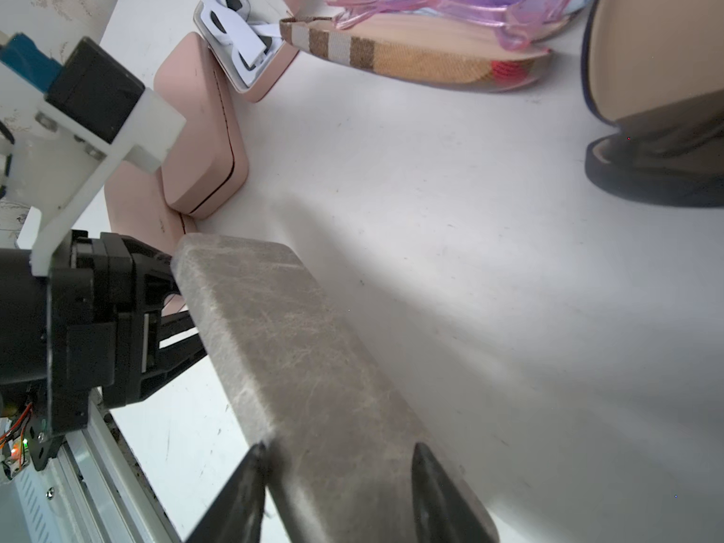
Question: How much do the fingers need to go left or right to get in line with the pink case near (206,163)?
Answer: Should be 0.096 m to the left.

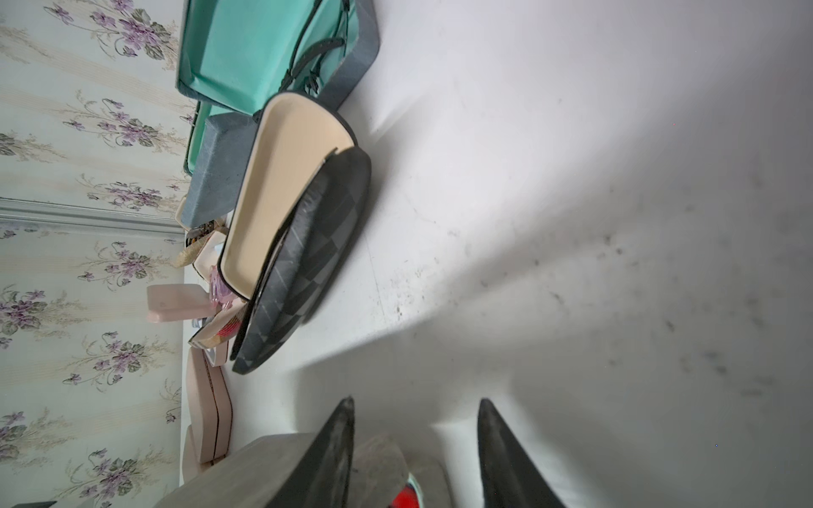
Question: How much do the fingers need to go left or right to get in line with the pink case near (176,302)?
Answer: Should be 0.307 m to the left.

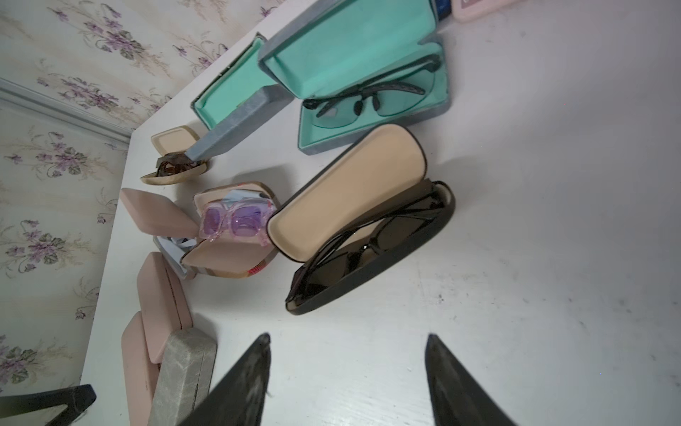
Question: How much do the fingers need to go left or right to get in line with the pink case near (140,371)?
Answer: Should be 0.292 m to the left.

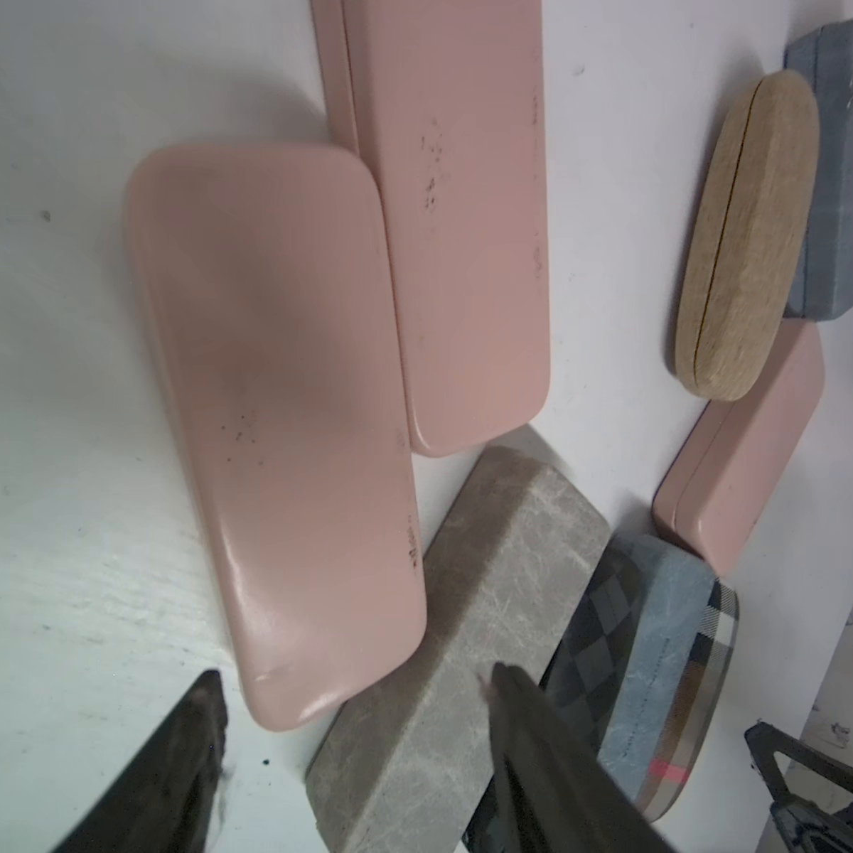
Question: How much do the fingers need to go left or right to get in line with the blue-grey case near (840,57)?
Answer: Should be 0.265 m to the right.

